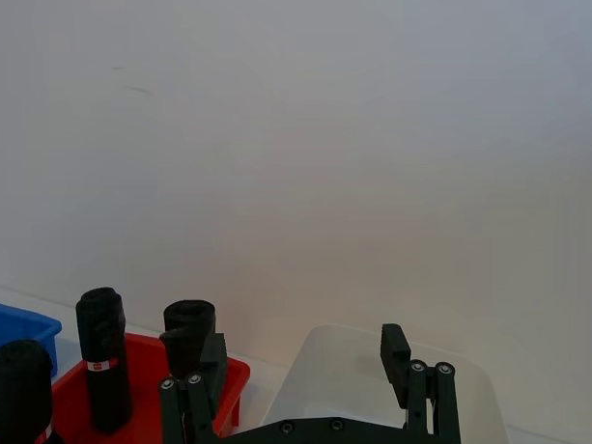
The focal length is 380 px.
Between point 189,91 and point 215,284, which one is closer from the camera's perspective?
point 189,91

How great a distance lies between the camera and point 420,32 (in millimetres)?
362

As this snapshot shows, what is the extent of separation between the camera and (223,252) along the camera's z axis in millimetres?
497

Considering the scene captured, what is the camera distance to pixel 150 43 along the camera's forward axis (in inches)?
17.42

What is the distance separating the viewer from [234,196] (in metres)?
0.47

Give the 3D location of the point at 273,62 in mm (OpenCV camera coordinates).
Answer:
(-24, -172, 409)

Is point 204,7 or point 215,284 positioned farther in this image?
point 215,284

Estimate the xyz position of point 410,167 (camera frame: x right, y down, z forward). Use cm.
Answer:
(12.1, -5.8, 40.1)

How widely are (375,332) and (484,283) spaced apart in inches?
5.53

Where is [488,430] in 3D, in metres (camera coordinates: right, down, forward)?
(0.177, 0.193, 0.347)

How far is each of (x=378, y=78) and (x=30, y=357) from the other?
38.6 centimetres

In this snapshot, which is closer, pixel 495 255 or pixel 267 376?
pixel 495 255

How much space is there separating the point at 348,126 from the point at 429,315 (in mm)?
237

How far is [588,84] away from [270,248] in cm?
36.0

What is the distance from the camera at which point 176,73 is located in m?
0.44

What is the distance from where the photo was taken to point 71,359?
518 mm

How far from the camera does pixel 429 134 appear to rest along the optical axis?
38.7 centimetres

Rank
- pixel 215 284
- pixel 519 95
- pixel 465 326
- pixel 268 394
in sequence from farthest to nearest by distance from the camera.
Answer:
pixel 215 284, pixel 268 394, pixel 465 326, pixel 519 95

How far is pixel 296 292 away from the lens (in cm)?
48.6

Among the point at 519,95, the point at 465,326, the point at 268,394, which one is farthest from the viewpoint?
the point at 268,394

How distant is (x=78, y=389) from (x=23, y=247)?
0.32 m

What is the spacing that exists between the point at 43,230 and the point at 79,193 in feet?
0.34

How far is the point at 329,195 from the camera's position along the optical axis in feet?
1.43
